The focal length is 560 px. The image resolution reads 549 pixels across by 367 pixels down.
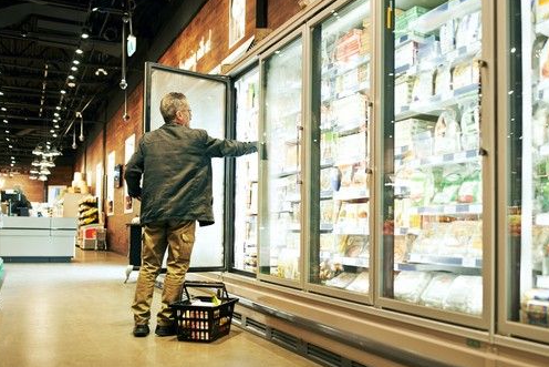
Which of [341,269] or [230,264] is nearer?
[341,269]

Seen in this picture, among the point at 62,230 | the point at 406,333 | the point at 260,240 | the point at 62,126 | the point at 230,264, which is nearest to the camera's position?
the point at 406,333

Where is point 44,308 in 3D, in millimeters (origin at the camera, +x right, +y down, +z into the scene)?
(-2288, 1252, 5687)

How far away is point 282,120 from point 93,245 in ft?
50.5

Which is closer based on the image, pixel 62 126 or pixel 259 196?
pixel 259 196

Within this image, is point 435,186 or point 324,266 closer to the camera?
point 435,186

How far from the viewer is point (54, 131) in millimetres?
25969

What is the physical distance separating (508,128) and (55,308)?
490cm

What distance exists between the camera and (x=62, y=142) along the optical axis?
94.7 ft

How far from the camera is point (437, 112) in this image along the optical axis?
3279mm

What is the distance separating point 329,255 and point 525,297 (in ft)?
5.79

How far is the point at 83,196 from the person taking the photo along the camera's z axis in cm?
1926

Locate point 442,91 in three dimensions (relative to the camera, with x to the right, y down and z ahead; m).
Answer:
(0.93, -0.51, 3.08)

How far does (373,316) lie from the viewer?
288cm

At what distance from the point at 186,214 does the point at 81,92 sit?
51.1ft

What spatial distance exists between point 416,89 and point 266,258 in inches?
75.0

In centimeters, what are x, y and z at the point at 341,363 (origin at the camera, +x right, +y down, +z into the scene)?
(38, 103, 315)

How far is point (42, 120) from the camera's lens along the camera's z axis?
77.1 feet

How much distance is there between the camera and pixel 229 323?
4.24m

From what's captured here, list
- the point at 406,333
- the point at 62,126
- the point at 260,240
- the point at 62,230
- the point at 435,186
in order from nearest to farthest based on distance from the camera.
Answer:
the point at 406,333, the point at 435,186, the point at 260,240, the point at 62,230, the point at 62,126

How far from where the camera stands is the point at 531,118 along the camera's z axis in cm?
229

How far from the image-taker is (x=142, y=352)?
3.71 m

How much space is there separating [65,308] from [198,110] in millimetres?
2383
